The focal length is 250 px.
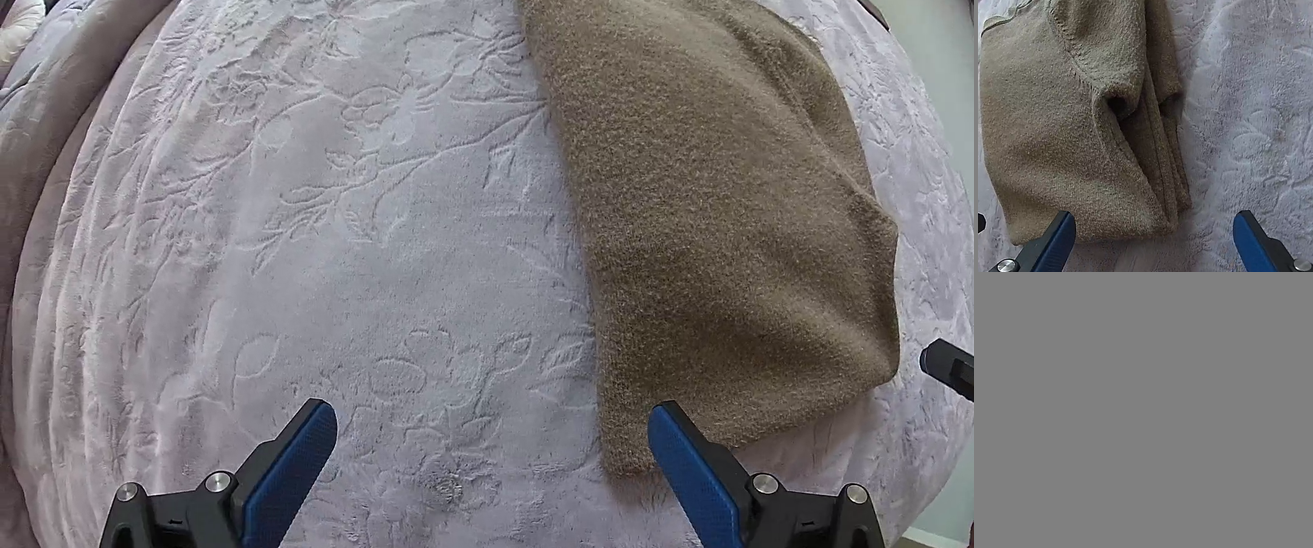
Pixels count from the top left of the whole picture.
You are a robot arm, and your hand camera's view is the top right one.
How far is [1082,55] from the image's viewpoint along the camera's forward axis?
19.4 cm

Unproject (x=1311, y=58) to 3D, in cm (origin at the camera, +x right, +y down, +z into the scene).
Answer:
(10.8, -5.3, 13.4)

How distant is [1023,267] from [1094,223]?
0.097 m

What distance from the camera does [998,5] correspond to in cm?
35.3

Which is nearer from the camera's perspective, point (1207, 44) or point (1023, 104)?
point (1207, 44)

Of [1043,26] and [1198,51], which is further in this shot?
[1043,26]

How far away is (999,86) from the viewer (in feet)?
0.766

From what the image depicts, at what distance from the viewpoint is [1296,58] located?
5.49 inches

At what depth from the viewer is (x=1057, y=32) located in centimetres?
21.2

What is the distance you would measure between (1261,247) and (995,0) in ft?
1.768

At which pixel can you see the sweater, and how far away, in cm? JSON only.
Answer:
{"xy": [1062, 115], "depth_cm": 18.7}

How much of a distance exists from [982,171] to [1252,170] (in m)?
0.327

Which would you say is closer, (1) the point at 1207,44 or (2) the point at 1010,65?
(1) the point at 1207,44

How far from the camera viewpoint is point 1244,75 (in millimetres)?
155

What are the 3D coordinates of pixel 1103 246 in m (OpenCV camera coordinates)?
(-0.033, 0.087, 0.183)

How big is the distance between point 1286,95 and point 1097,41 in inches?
5.79

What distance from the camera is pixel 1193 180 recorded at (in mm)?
160

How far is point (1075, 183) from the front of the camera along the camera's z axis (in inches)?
7.06
